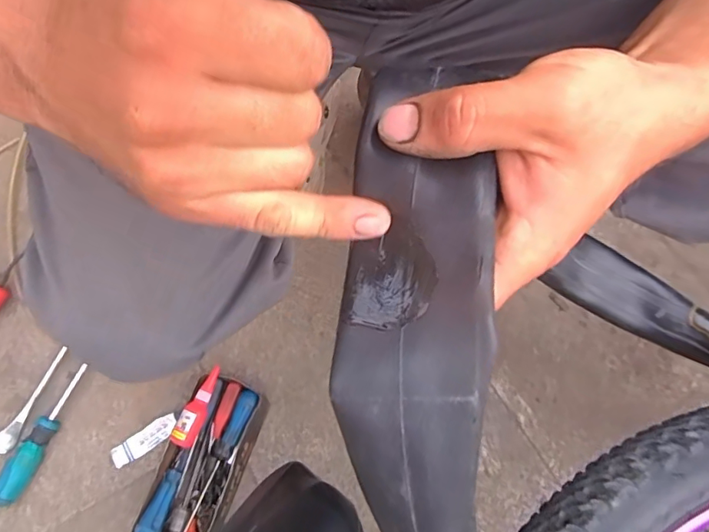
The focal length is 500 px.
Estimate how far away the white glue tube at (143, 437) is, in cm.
61.2
